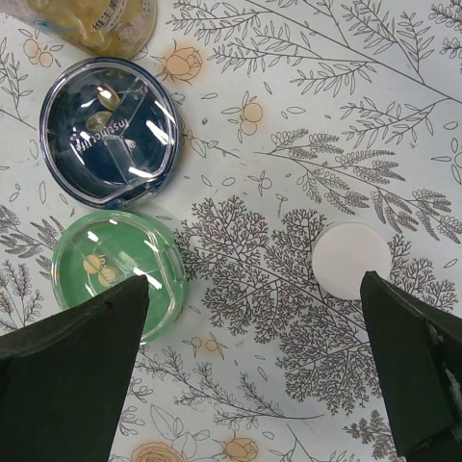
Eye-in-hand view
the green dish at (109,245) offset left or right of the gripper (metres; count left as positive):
0.080
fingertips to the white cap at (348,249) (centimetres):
6.0
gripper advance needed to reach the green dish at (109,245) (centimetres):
4.6
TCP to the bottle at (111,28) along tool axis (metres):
0.096
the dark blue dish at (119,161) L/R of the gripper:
left
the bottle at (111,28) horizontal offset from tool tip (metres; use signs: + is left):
0.065
